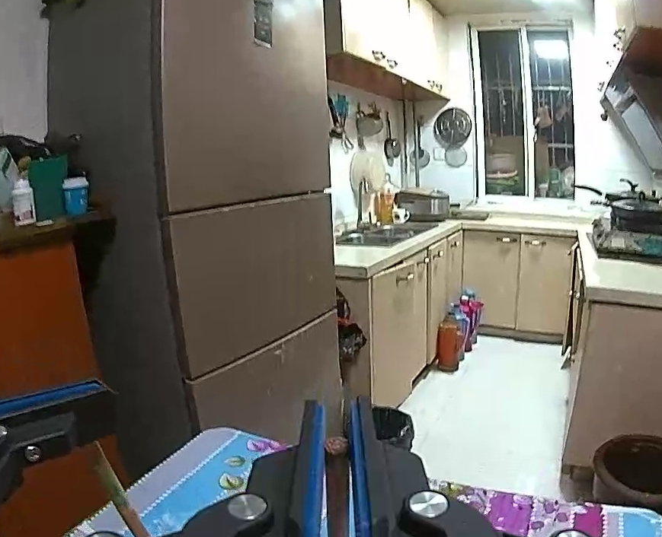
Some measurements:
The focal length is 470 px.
Give the pixel coordinates of a fridge. Write "None" for anything that's not in the picture.
Answer:
229,197
